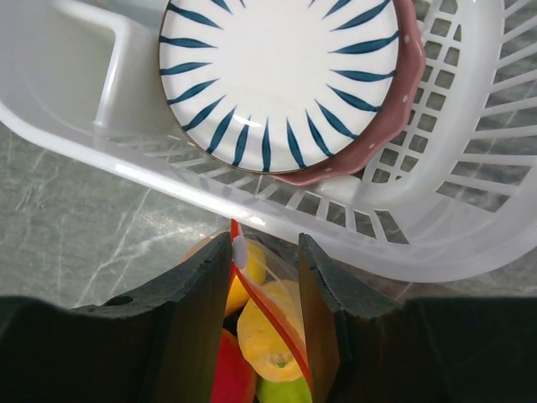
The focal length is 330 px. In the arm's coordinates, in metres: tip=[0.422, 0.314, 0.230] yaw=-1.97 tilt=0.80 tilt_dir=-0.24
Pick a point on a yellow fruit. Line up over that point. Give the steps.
Yellow fruit: at (263, 348)
Where the gripper would land: (279, 223)
Offset right in the picture ~ -0.011 m
Offset up in the picture ~ -0.082 m
Picture right, in the arm's axes = (cos(yaw), sin(yaw)) = (cos(-1.97), sin(-1.97)) = (-0.389, -0.921)
Picture up, in the arm's axes = (-sin(yaw), cos(yaw)) = (0.921, -0.389)
Move = offset right * picture right + offset up * picture up = -0.011 * (-0.389, -0.921) + (-0.082) * (0.921, -0.389) = (-0.071, 0.042) m
New position = tip + move = (0.422, 0.314) + (-0.071, 0.042) = (0.351, 0.356) m
Distance to move = sqrt((-0.071)**2 + 0.042**2) = 0.082 m
Lined up already (within 0.02 m)? 0.082 >= 0.02, so no
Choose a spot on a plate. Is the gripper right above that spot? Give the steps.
Plate: at (274, 83)
Where the gripper would land: (279, 223)
Offset right in the picture ~ -0.020 m
Offset up in the picture ~ 0.106 m
Picture right, in the arm's axes = (cos(yaw), sin(yaw)) = (cos(-1.97), sin(-1.97)) = (-0.389, -0.921)
Picture up, in the arm's axes = (-sin(yaw), cos(yaw)) = (0.921, -0.389)
Move = offset right * picture right + offset up * picture up = -0.020 * (-0.389, -0.921) + 0.106 * (0.921, -0.389) = (0.105, -0.023) m
New position = tip + move = (0.422, 0.314) + (0.105, -0.023) = (0.527, 0.291) m
Distance to move = sqrt(0.105**2 + (-0.023)**2) = 0.107 m
Lined up (within 0.02 m)? 0.107 >= 0.02, so no
